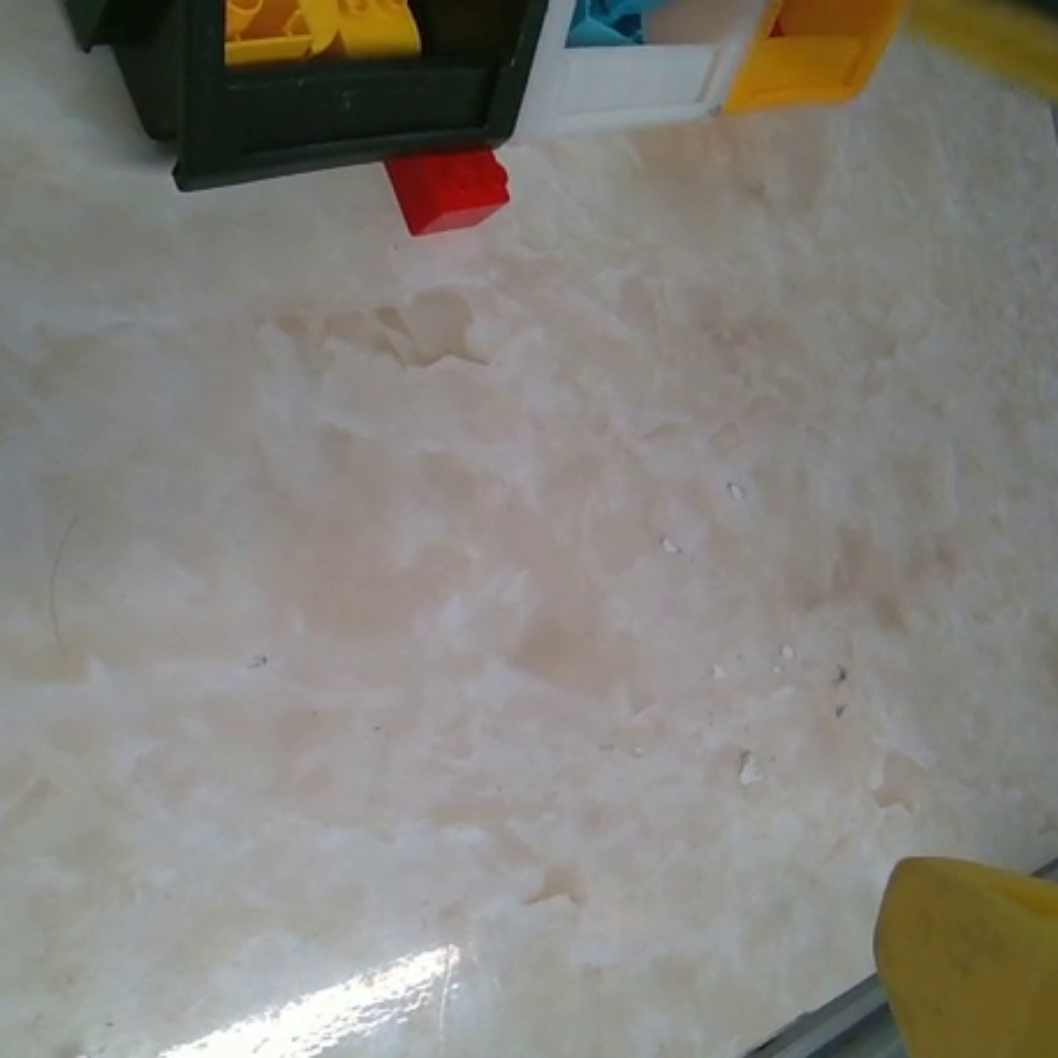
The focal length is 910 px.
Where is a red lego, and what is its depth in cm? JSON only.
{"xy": [447, 190], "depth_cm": 29.7}
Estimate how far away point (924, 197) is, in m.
0.52
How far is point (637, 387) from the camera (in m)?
0.36
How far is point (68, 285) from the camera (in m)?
0.24
